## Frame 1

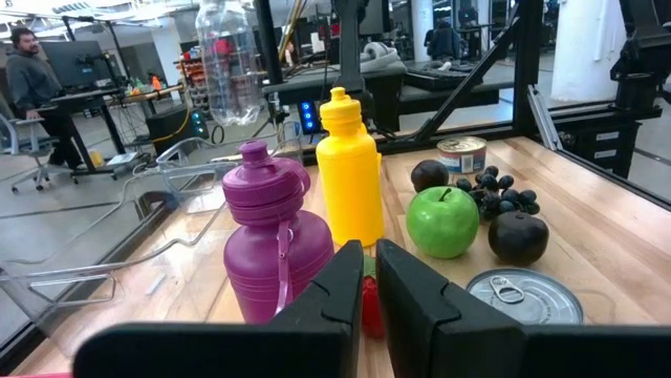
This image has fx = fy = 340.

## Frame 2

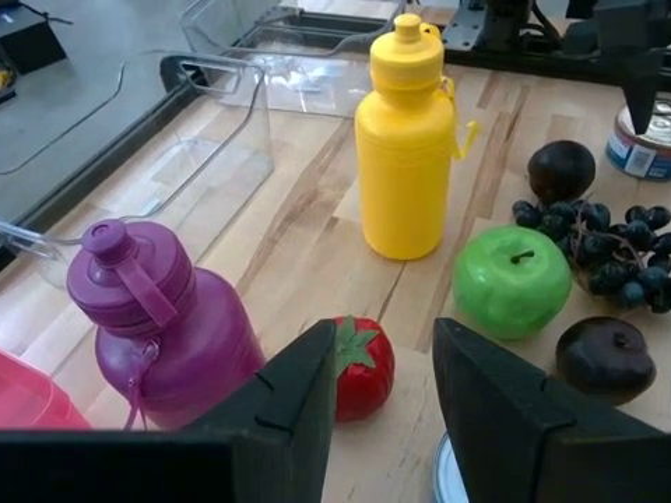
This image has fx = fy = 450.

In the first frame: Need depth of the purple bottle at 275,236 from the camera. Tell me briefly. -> Maybe 20.0 centimetres.
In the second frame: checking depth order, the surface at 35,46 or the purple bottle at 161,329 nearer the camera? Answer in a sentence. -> It looks like the purple bottle at 161,329 is nearer.
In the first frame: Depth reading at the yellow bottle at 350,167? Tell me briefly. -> 38.9 centimetres, roughly.
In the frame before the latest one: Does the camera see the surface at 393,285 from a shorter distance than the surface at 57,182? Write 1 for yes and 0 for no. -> 1
